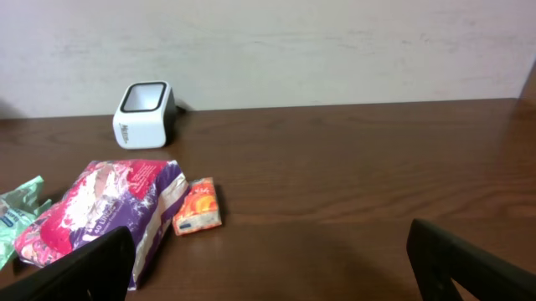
Centering the tool tip on the crinkled teal packet at (21, 209) calls for a sideways translation of 27.0 cm to the left.
Centering the tool tip on the orange Kleenex packet at (196, 217) calls for a sideways translation of 7.6 cm to the left.
The along-axis distance from the fingertips to the crinkled teal packet at (21, 209) works out to 16.8 cm.
The gripper's remaining advance to be level with the orange Kleenex packet at (196, 217) is 16.5 cm.
